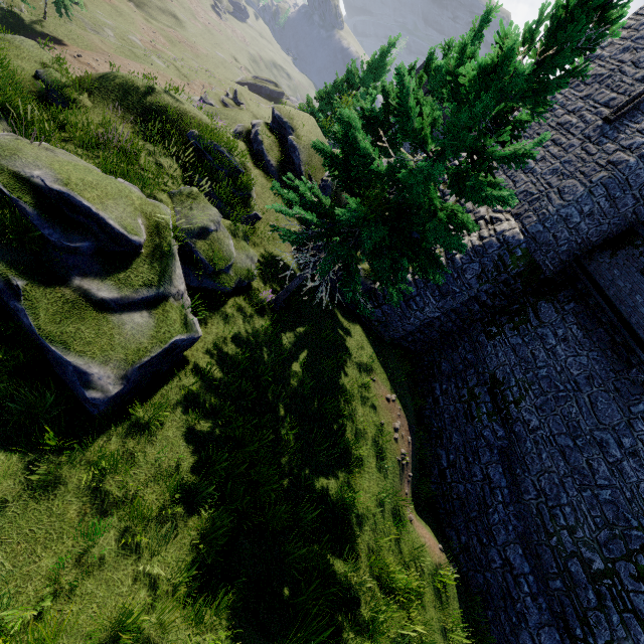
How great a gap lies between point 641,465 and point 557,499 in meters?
3.02

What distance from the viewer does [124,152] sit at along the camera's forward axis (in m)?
10.8

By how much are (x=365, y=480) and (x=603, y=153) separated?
53.3ft

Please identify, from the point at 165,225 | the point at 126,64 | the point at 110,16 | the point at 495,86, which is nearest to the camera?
the point at 495,86

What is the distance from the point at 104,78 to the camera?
13312 mm

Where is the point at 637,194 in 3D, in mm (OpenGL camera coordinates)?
(12652, 5105, -12914)

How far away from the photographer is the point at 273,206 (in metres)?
9.10

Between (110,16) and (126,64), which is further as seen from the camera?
(110,16)

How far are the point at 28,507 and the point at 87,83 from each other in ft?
50.9

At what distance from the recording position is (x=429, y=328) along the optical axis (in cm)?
1802

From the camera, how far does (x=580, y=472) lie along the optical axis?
1233 cm

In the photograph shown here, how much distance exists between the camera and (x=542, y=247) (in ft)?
48.9

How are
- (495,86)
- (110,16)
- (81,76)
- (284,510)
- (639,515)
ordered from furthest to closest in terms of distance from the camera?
(110,16), (81,76), (639,515), (284,510), (495,86)

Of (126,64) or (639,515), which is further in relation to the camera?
(126,64)

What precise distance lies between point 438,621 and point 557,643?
4.66 metres

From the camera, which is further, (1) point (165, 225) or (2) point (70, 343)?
(1) point (165, 225)

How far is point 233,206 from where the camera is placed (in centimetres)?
1407

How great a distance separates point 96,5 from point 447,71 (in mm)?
68763

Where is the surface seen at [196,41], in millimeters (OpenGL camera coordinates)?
(-25557, 57169, -65688)

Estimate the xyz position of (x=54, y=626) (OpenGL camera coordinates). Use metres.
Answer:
(-4.01, -4.57, -4.83)

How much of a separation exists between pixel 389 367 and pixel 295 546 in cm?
957

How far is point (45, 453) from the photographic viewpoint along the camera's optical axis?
6.48 metres

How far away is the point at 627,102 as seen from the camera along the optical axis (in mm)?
13594
